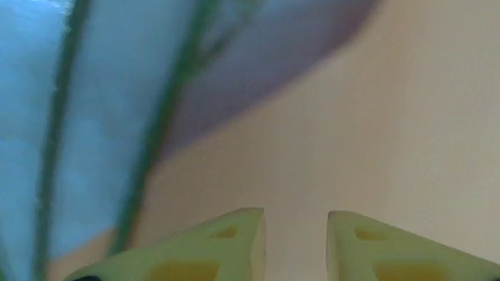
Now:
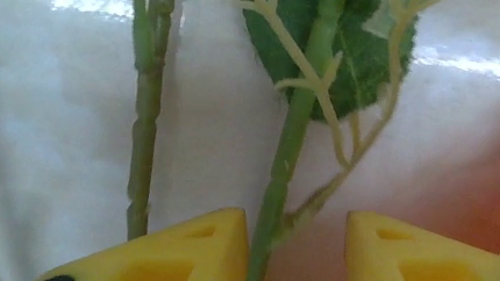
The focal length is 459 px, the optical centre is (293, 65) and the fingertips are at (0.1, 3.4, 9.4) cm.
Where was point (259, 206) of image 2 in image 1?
[179, 47]
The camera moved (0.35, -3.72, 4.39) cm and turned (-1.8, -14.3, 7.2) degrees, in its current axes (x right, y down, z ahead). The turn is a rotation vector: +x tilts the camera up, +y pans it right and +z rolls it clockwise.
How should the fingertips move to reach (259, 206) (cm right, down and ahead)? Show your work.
Same point in image 1: (179, 47)
Lens distortion: small
Corrected for the turn = (179, 47) rotated by (1.8, 14.3, -7.2) degrees = (293, 40)
Parallax in y = 40 - 206 = -166 px
Pixels from centre = 40 - 65 = -25 px
Depth = (focal length * move down - pixels from centre * move ahead) / parallax = (459 * (-3.72) - (-25) * 4.39) / (-166) = (-1707.48 - (-109.75)) / (-166) = -1597.73 / (-166) = 9.6 cm
Right of the camera = (x - centre x) * depth / focal length = (259 - 293) * 9.6 / 459 = -0.7 cm
Down from the camera = (y - centre y) * depth / focal length = (206 - 65) * 9.6 / 459 = 2.9 cm
Offset = (right, down, depth) - fingertips = (-0.7, 2.9, 9.6) - (0.1, 3.4, 9.4) = (-0.8, -0.5, 0.2) cm
Between the fingers? yes
